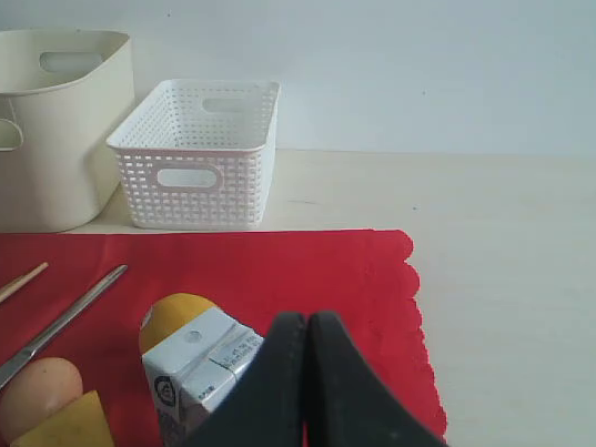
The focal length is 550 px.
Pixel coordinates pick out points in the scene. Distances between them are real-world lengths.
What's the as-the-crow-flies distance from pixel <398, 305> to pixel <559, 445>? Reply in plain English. The real-world distance between pixel <398, 305> and pixel <559, 445> is approximately 14.1 cm.
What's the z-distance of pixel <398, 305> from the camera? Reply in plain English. Pixel <398, 305> sits 42.9 cm from the camera.
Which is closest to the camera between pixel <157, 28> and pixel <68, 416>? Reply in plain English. Between pixel <157, 28> and pixel <68, 416>, the one more in the foreground is pixel <68, 416>.
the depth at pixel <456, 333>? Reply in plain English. Pixel <456, 333> is at a depth of 41.1 cm.
